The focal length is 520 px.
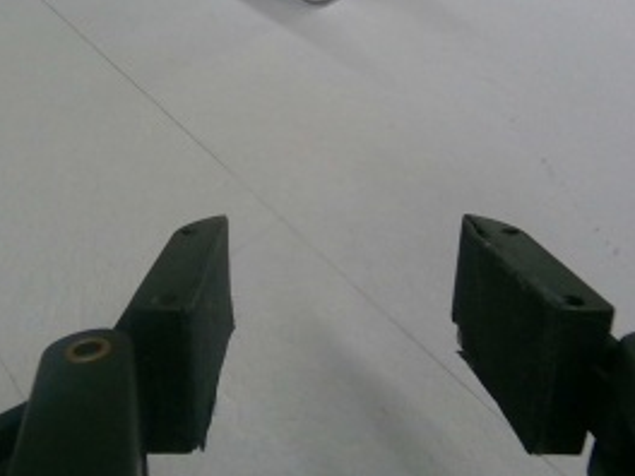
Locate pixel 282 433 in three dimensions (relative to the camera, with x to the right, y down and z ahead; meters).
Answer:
(-0.009, 0.051, 0.137)

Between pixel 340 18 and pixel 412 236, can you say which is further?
pixel 340 18

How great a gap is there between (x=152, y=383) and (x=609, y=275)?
0.148 metres

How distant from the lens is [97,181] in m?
0.185

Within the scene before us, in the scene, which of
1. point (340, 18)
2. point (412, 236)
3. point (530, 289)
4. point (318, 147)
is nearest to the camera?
point (530, 289)

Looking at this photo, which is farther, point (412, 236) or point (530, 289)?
point (412, 236)

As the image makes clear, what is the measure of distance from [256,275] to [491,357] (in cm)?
9.0

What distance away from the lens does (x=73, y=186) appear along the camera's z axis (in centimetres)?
18.3

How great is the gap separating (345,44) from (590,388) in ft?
0.626

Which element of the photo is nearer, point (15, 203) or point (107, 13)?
point (15, 203)

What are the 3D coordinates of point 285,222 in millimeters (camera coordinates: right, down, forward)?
(-11, -5, 175)

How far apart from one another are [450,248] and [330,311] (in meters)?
0.045

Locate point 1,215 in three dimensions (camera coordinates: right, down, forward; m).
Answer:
(-0.109, -0.008, 0.176)

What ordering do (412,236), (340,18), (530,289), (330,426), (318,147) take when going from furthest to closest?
(340,18) > (318,147) > (412,236) > (330,426) > (530,289)

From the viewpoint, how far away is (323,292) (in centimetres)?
16.1

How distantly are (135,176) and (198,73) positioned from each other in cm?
6.0

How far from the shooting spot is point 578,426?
76mm

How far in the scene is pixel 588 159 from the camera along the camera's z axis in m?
0.193

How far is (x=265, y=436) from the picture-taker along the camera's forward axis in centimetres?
13.7

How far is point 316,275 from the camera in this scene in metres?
0.164

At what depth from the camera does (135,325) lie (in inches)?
2.76

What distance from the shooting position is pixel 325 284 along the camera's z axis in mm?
162

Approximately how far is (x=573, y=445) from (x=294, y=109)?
159mm
